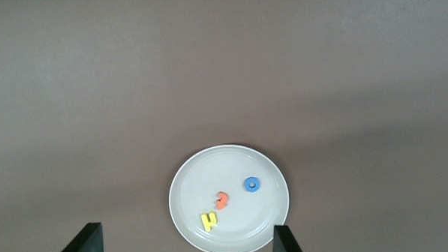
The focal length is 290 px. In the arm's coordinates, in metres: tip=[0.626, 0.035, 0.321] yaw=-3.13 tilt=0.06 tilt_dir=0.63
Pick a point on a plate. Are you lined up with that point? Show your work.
Plate: at (228, 192)
Spot straight below the gripper: (211, 132)
Error right in the image: about 0.028 m
Error up in the image: about -0.104 m
Image right, in the arm's axes = (cos(yaw), sin(yaw)) = (cos(-3.13), sin(-3.13)) = (-1.000, -0.012)
Image up, in the arm's axes = (-sin(yaw), cos(yaw)) = (0.012, -1.000)
Move = error right * image right + error up * image up = 0.028 * (-1.000, -0.012) + (-0.104) * (0.012, -1.000) = (-0.029, 0.104) m
Target = tip + move = (0.626, 0.035) + (-0.029, 0.104) = (0.597, 0.139) m
Length of the move = sqrt((-0.029)^2 + 0.104^2) = 0.108 m
Lined up (within 0.02 m)? 0.108 >= 0.02, so no
